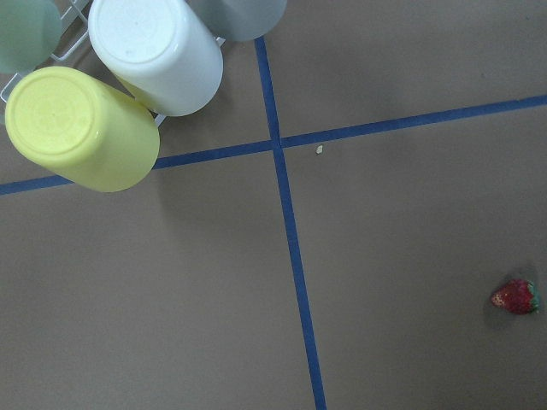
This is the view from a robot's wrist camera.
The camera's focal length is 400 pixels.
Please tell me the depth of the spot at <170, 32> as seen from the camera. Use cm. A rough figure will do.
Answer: It's roughly 22 centimetres from the lens.
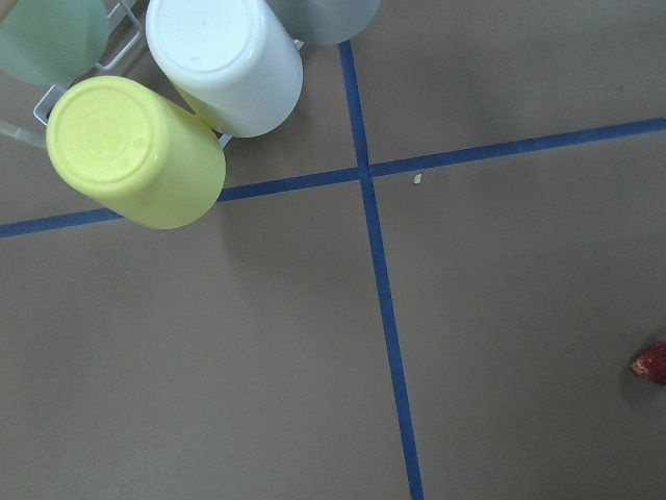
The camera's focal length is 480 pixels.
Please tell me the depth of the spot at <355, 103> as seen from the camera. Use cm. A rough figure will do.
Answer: It's roughly 38 centimetres from the lens.
